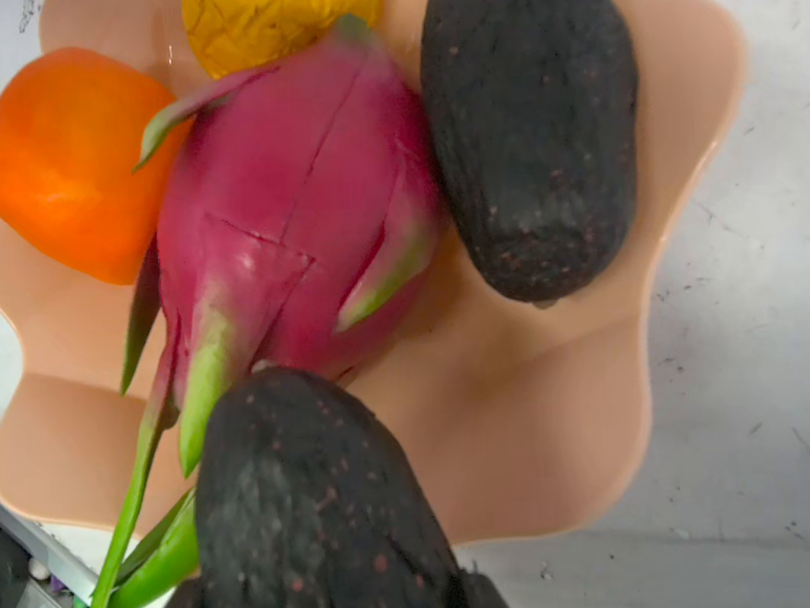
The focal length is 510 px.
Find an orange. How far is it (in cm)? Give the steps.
Position in the image: (58, 146)
Edge pixels: (38, 249), (119, 61)
Size in pixels = √((119 − 38)² + (249 − 61)²) = 205 px
Actual size ≈ 6.5 cm
Depth = focal length × actual size / size in pixels = 510 × 6.5 / 205 = 16.2 cm
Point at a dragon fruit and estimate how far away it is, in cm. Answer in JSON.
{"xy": [301, 222], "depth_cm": 12.5}
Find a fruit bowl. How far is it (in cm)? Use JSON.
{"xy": [508, 390], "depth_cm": 14.7}
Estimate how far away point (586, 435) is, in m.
0.115
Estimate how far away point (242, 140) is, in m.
0.133
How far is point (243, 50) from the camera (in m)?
0.170
